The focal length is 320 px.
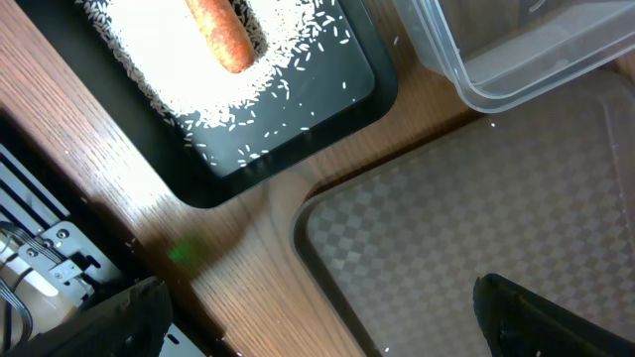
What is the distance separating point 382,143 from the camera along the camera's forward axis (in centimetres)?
27.1

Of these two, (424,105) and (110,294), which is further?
(110,294)

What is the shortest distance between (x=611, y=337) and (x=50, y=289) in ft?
1.218

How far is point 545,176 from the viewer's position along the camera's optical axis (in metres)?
0.279

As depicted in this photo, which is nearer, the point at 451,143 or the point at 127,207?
the point at 451,143

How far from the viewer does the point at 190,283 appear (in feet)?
1.096

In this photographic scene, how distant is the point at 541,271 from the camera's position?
31.8 centimetres

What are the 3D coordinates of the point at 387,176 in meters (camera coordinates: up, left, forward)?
(0.003, -0.058, 0.281)

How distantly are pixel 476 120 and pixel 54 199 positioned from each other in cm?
35.8

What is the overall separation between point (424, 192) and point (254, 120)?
16.0 cm

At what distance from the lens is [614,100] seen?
0.828 ft

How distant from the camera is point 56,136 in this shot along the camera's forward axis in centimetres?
27.3

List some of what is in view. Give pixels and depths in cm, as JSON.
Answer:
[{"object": "carrot", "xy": [220, 33], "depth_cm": 21.2}]

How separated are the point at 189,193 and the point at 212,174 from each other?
0.099ft

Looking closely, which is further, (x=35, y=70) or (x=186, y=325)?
(x=186, y=325)

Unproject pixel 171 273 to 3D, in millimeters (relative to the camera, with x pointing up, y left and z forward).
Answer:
(-96, 154, 329)

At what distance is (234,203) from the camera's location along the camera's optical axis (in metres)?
0.297

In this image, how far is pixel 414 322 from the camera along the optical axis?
347 mm
